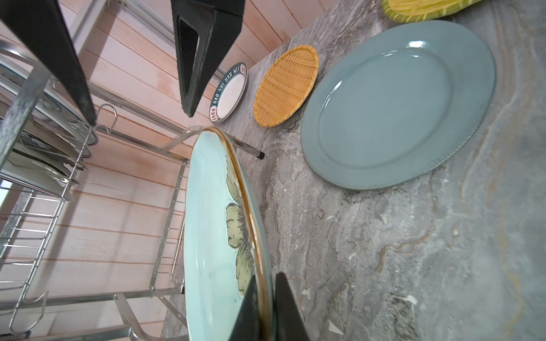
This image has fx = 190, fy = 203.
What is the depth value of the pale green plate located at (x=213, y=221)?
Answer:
~179 mm
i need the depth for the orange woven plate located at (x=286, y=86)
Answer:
~434 mm
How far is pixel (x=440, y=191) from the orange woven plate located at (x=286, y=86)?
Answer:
~341 mm
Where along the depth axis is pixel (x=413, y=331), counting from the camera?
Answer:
~183 mm
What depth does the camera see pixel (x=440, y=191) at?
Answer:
~199 mm
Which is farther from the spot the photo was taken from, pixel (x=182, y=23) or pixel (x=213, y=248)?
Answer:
pixel (x=213, y=248)
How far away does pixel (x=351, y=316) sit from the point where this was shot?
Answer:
~221 mm
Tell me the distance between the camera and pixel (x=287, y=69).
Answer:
~444 mm
